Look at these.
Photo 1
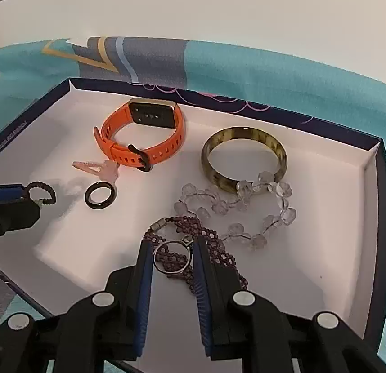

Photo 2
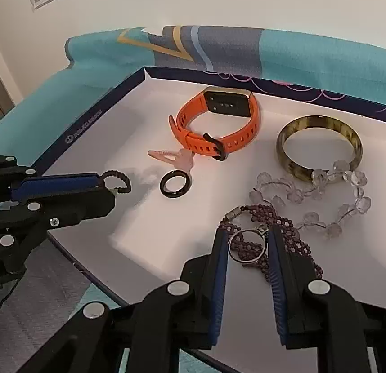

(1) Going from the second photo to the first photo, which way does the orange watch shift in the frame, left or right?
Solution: left
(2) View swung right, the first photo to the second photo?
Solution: no
